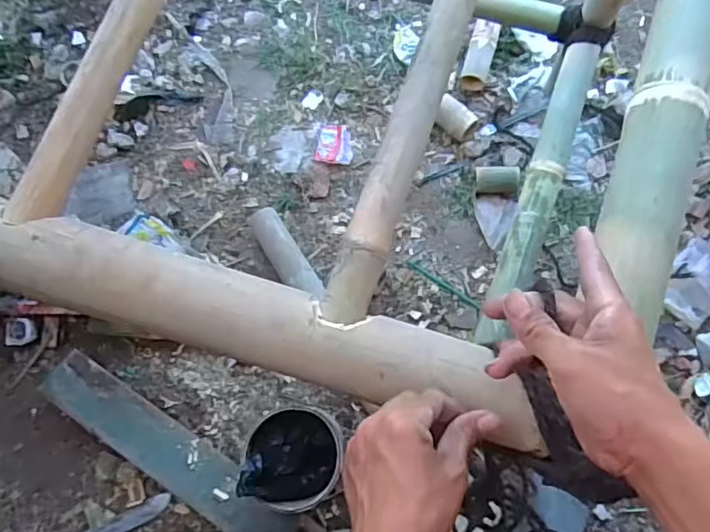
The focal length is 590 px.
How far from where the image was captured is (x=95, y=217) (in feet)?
4.606

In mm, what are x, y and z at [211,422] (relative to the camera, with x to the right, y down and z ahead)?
(-311, 340, 1296)

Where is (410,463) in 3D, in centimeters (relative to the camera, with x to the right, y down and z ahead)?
(3.6, 12.8, 38.4)

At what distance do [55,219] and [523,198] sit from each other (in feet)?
2.779

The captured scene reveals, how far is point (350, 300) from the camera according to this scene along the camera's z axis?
19.50 inches

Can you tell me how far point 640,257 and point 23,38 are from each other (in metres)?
1.675

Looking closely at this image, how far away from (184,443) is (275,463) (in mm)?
227

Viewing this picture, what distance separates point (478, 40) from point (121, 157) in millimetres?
937

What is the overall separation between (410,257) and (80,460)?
84.4cm

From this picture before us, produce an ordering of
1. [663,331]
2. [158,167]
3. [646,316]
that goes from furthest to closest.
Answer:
1. [158,167]
2. [663,331]
3. [646,316]

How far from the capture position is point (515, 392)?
465 millimetres

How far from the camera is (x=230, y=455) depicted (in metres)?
1.248

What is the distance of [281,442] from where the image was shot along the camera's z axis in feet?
3.719

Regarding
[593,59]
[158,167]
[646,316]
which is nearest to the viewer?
[646,316]

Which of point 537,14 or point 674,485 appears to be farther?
point 537,14

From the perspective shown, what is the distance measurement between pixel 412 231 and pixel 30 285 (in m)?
0.972

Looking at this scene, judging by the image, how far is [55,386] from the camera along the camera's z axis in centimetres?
125.4

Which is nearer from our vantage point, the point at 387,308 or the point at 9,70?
the point at 387,308

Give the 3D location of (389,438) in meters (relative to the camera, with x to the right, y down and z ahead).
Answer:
(0.023, 0.115, 0.394)

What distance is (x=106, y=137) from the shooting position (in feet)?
4.850

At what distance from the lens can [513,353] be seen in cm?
38.4

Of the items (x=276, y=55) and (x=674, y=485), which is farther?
(x=276, y=55)

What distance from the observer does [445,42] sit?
21.64 inches
